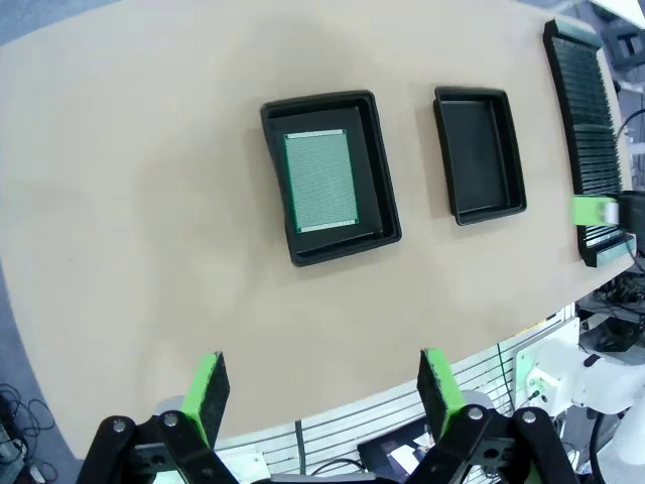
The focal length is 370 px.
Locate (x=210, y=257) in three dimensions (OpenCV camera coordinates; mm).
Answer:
(-131, 12, 409)

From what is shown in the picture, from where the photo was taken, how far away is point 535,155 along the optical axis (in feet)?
1.75

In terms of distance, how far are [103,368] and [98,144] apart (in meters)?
0.27

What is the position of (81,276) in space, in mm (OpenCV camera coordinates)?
(-288, 35, 367)

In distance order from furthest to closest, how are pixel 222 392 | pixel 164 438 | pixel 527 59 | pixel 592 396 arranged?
1. pixel 592 396
2. pixel 527 59
3. pixel 222 392
4. pixel 164 438

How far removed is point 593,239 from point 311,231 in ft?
1.79

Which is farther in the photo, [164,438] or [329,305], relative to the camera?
[329,305]

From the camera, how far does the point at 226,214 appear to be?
0.41 m

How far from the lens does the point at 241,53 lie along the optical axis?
39.7 cm

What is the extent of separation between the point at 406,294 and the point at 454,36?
404mm

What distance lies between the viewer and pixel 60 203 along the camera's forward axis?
0.35 meters

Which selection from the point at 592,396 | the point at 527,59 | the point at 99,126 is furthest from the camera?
the point at 592,396

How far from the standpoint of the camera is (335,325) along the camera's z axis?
0.46 m

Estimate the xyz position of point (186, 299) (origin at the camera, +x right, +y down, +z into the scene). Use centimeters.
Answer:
(-16.0, 6.2, 40.5)

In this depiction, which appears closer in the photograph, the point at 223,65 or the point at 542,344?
the point at 223,65

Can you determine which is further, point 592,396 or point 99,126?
point 592,396

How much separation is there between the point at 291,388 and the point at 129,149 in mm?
359

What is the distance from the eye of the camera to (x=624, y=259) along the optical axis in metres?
0.64

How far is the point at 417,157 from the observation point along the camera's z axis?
47.1 centimetres

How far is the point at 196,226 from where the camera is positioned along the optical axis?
0.40 metres

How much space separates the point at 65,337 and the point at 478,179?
608mm

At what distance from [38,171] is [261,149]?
0.935 feet

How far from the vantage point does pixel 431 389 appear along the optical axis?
0.388 ft
